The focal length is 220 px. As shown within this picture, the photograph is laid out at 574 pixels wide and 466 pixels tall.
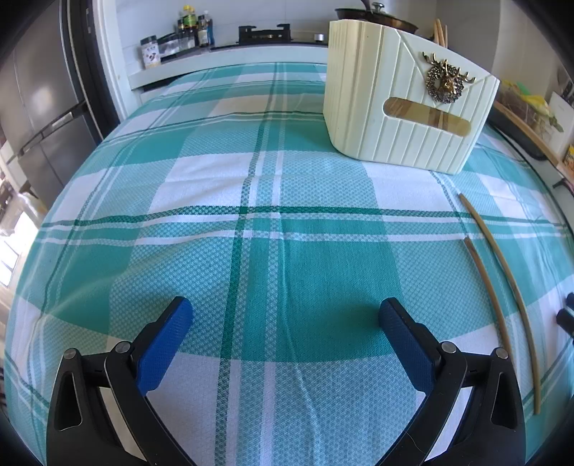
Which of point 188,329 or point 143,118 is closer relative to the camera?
point 188,329

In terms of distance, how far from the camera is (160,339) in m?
0.073

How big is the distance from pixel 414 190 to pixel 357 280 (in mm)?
106

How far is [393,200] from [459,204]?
0.076 meters

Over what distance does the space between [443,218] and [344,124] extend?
0.116m

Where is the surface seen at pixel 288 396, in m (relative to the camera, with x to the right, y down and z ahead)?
(0.002, 0.074, 0.084)

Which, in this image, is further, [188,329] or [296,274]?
[296,274]

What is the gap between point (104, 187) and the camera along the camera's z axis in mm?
173

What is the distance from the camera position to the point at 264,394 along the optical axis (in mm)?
84

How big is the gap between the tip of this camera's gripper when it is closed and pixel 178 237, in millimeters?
79

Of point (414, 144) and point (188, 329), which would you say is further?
point (414, 144)

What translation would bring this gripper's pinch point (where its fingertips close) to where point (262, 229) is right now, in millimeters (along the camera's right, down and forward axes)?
(-14, -39, 9)

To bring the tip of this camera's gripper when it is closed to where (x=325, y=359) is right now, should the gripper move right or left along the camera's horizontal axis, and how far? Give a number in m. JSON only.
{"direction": "right", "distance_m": 0.020}

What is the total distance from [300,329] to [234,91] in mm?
375

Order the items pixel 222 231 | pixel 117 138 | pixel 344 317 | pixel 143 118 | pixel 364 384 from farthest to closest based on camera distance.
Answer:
pixel 143 118, pixel 117 138, pixel 222 231, pixel 344 317, pixel 364 384

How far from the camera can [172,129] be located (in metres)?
0.235

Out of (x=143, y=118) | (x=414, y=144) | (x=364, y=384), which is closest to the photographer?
(x=364, y=384)

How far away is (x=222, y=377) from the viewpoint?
0.290 feet

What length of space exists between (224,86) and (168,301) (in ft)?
1.308

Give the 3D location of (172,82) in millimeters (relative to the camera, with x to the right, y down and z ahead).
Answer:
(-299, -411, 425)

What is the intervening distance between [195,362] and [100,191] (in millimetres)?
202

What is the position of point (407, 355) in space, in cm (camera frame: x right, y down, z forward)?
(5.0, 4.9, 7.2)

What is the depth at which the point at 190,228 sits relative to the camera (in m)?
0.141

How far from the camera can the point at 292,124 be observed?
0.227m

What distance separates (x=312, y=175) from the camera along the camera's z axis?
6.72 inches

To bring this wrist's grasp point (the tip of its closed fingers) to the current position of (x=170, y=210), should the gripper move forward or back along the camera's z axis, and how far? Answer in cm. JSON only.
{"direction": "forward", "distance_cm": 1.9}

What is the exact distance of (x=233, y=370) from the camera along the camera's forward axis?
3.58 inches
